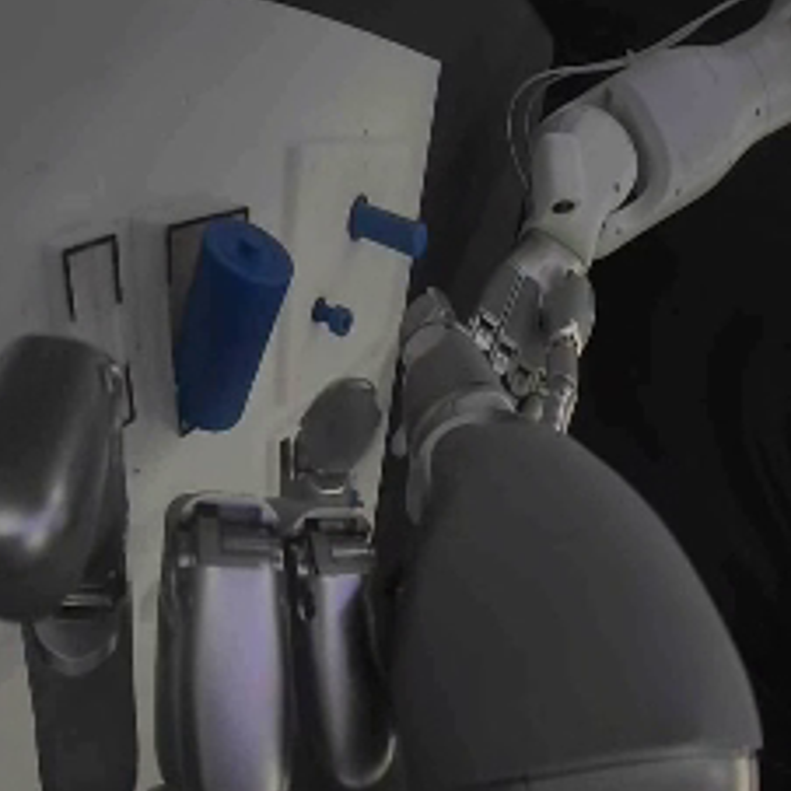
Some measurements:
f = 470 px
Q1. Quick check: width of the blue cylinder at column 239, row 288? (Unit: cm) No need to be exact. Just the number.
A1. 3

